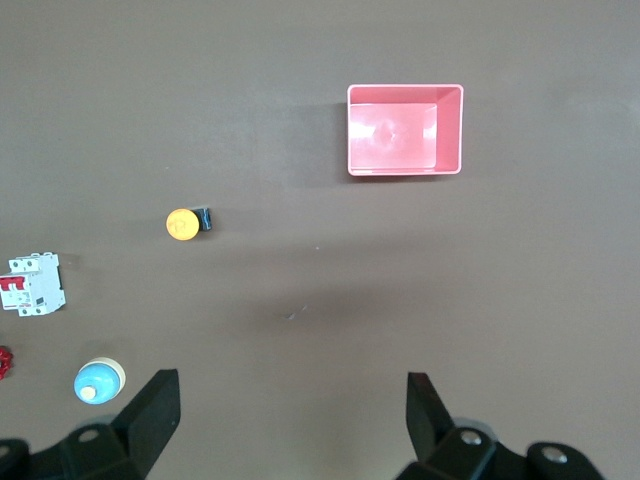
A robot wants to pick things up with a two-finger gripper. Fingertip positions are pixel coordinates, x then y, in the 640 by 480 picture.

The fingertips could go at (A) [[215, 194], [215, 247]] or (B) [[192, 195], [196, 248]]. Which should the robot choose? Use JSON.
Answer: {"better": "B", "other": "slips"}

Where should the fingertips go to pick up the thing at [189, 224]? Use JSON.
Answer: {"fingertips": [[180, 200], [198, 242]]}

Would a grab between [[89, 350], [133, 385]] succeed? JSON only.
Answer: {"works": false, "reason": "slips"}

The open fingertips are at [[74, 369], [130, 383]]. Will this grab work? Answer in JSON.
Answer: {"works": true}

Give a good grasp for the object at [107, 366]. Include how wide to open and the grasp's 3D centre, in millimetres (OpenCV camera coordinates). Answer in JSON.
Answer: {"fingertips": [[79, 360], [123, 396]], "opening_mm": 80, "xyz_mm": [-321, 199, 557]}

